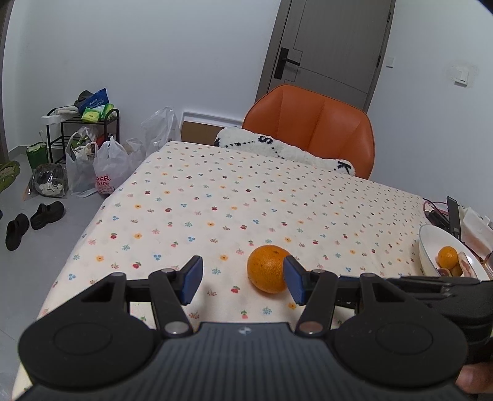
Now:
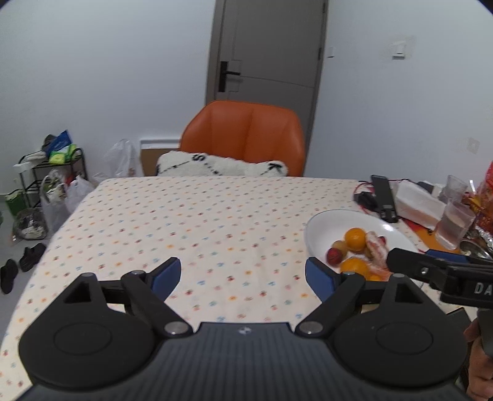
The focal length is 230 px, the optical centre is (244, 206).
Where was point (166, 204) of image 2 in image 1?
[260, 184]
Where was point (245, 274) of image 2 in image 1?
hidden
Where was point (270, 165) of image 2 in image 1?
[339, 163]
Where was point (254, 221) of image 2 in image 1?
[359, 222]
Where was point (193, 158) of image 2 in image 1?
[259, 139]
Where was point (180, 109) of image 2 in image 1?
[231, 87]
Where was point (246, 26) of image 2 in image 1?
[312, 18]
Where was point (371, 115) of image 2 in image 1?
[424, 134]
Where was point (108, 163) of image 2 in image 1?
[147, 129]
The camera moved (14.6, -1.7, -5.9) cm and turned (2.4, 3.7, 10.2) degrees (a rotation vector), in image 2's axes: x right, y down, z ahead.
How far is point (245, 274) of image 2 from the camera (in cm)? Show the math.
In image 1: hidden, so can't triangulate
Estimated depth ≈ 28.7 cm
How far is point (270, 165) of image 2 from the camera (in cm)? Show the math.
In image 1: (339, 163)
Lens distortion: too large to triangulate
Estimated depth ≈ 77.4 cm
